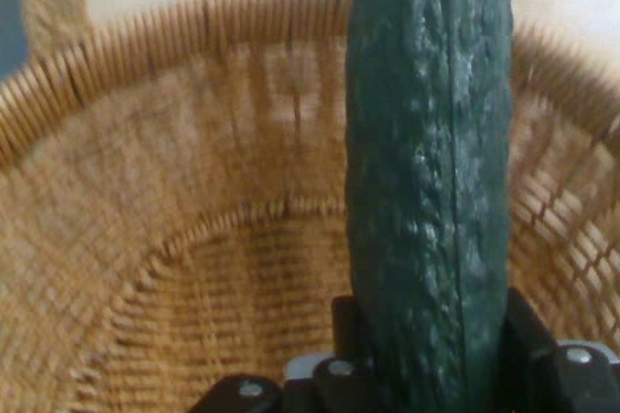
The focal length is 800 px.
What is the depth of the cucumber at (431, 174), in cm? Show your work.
Physical size ≈ 3.0 cm
Edges: (346, 175), (506, 174)
Size in the image = sqrt((506 - 346)^2 + (175 - 174)^2) = 160 px
Depth = focal length * physical size / size in the image = 800 * 3.0 / 160 = 15.0 cm
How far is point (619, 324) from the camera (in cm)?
24.3
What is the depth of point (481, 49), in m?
0.15
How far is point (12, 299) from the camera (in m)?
0.26
